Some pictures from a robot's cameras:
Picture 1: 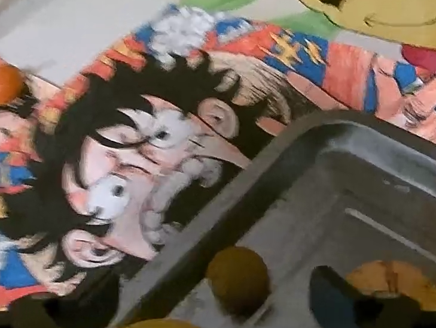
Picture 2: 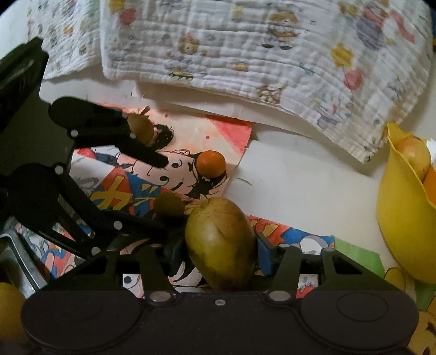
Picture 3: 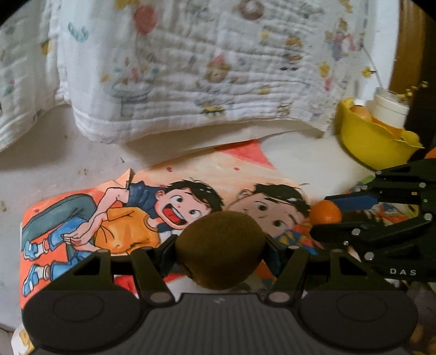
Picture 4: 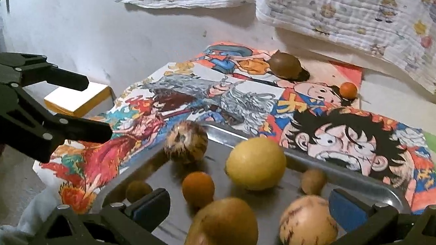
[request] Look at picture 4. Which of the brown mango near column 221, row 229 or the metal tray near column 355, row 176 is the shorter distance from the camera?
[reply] The brown mango.
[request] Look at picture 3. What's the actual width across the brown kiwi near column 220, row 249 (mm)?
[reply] 58 millimetres.
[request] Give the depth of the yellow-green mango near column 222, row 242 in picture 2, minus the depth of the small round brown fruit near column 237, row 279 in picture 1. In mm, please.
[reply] -69 millimetres.
